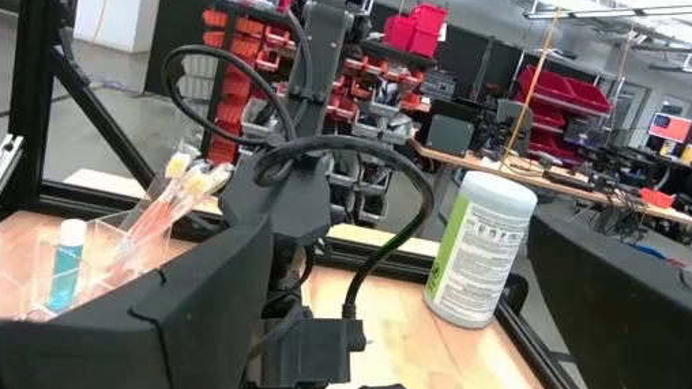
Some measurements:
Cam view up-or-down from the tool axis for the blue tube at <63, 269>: down
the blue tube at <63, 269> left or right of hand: left
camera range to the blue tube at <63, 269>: 41.7 cm
